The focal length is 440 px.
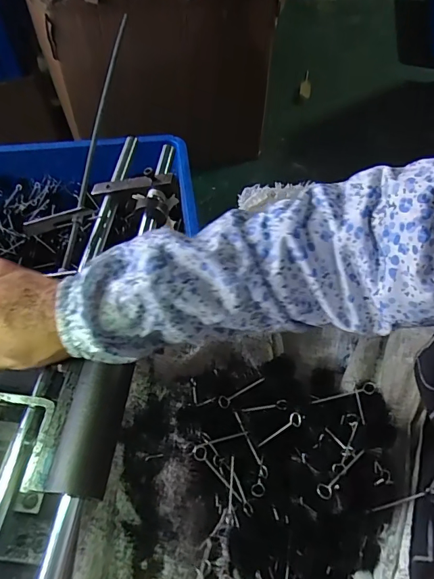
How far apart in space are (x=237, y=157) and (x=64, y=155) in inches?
28.42

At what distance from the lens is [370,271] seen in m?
0.271

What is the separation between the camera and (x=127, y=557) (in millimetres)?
387

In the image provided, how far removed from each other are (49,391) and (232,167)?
122.1cm

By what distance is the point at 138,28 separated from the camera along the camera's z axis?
100.7 cm

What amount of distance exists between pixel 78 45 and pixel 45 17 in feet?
0.291

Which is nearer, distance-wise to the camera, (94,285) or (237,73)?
(94,285)

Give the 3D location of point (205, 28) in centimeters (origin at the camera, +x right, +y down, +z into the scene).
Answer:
(-2.7, -64.7, 103.9)

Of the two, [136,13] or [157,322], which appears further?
[136,13]

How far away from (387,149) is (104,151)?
4.181 feet

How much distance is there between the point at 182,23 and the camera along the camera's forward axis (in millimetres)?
1015

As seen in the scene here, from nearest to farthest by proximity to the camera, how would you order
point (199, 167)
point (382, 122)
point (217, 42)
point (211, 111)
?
point (217, 42), point (211, 111), point (199, 167), point (382, 122)

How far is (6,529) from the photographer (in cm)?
38.5

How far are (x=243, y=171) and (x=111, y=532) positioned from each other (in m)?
1.257

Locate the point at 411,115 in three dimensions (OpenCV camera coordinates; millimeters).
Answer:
(810, -726, 1755)

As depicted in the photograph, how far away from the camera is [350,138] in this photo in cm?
169.6

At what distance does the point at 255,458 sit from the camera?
0.360 metres

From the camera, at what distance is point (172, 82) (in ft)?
3.793

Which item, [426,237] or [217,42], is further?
[217,42]

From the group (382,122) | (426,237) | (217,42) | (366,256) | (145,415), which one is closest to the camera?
(426,237)

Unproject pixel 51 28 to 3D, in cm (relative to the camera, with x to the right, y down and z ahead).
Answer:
(-39.3, -62.2, 100.8)

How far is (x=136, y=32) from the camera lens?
1015mm

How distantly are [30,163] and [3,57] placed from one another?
576 mm
